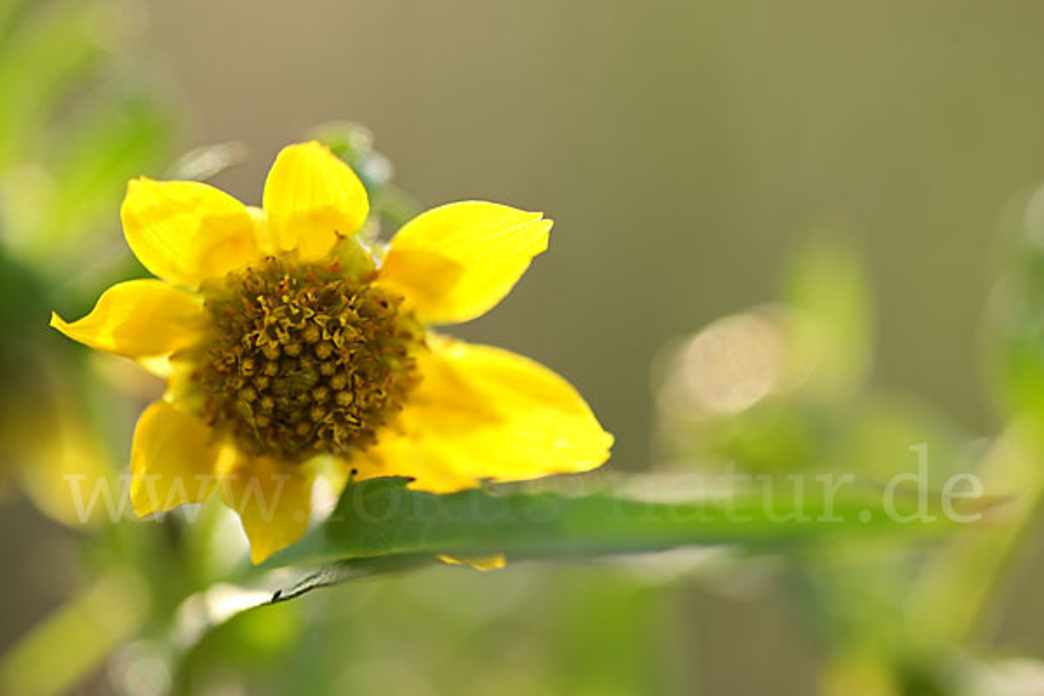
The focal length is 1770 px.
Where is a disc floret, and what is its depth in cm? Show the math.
Position in the image: (303, 359)
Endpoints: (195, 361), (414, 357)
Span in the image = √((414 - 195)² + (361 - 357)²) = 219 px
Physical span ≈ 1.4 cm
Depth = focal length · physical span / span in the image = 1770 · 1.4 / 219 = 11.3 cm
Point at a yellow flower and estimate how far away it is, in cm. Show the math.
Position in the image: (327, 347)
Endpoints: (56, 315), (609, 435)
Span in the image = √((609 - 56)² + (435 - 315)²) = 566 px
Physical span ≈ 3.6 cm
Depth = focal length · physical span / span in the image = 1770 · 3.6 / 566 = 11.3 cm
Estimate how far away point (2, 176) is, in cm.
14.9
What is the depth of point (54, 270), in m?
0.143
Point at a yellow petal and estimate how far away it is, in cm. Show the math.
Position in the image: (486, 423)
Endpoints: (354, 461), (594, 416)
Span in the image = √((594 - 354)² + (461 - 416)²) = 244 px
Physical span ≈ 1.6 cm
Depth = focal length · physical span / span in the image = 1770 · 1.6 / 244 = 11.6 cm
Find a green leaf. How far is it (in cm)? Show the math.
Position in the image: (597, 522)
Endpoints: (268, 564), (936, 512)
Span in the image = √((936 - 268)² + (564 - 512)²) = 670 px
Physical span ≈ 4.3 cm
Depth = focal length · physical span / span in the image = 1770 · 4.3 / 670 = 11.4 cm
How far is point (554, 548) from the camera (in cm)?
11.1
